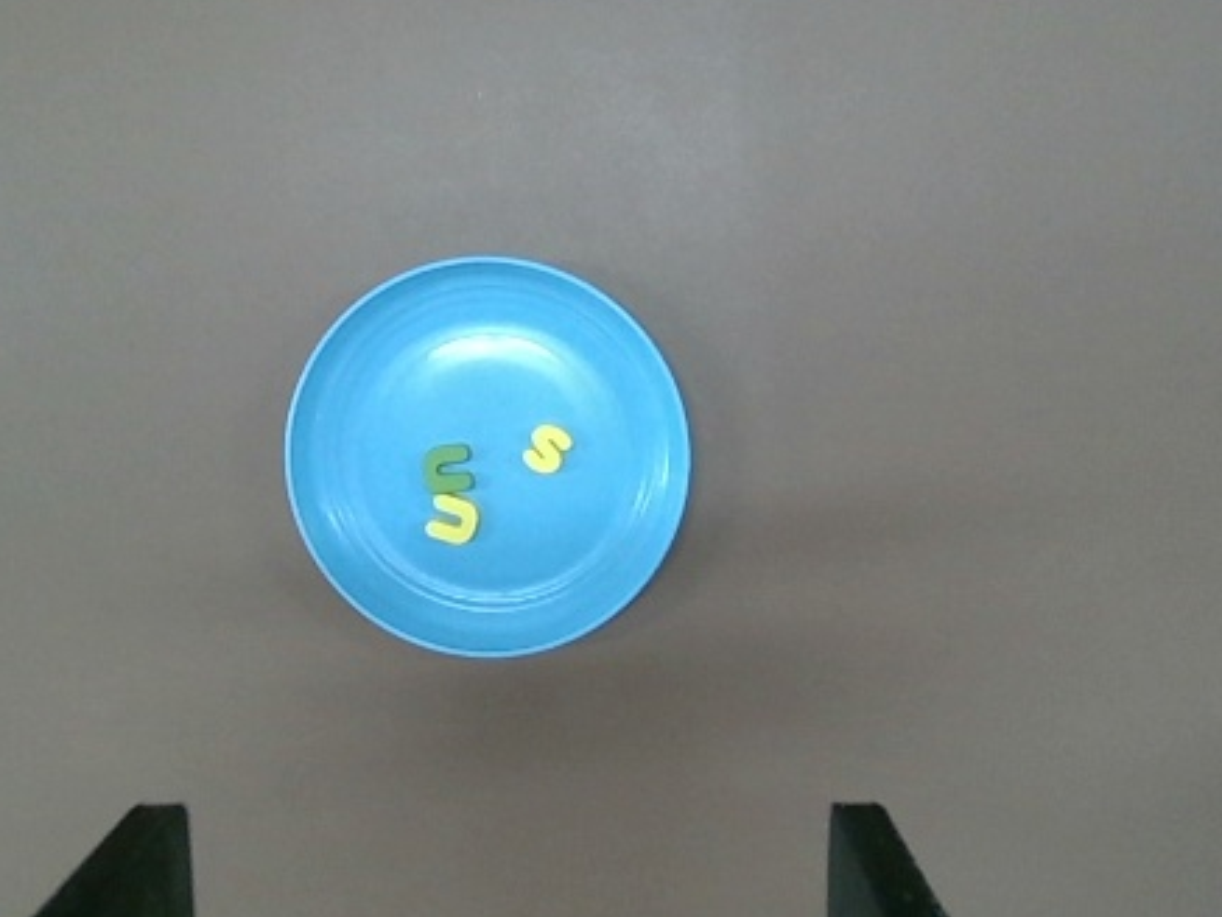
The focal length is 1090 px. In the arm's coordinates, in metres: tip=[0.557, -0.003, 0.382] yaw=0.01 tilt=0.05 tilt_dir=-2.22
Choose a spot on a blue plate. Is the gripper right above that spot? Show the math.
Blue plate: pixel (496, 552)
Where the gripper would land: (586, 443)
Gap right in the picture ≈ -0.047 m
Gap up in the picture ≈ -0.056 m
Picture right, in the arm's axes = (cos(yaw), sin(yaw)) = (cos(0.01), sin(0.01)) = (1.000, 0.010)
Picture up, in the arm's axes = (-sin(yaw), cos(yaw)) = (-0.010, 1.000)
Move = gap right · picture right + gap up · picture up = -0.047 · (1.000, 0.010) + (-0.056) · (-0.010, 1.000) = (-0.046, -0.056) m
Target = tip + move = (0.557, -0.003) + (-0.046, -0.056) = (0.511, -0.059) m
Distance to move = √((-0.046)² + (-0.056)²) = 0.072 m
Lined up (within 0.02 m)? 0.072 ≥ 0.02, so no
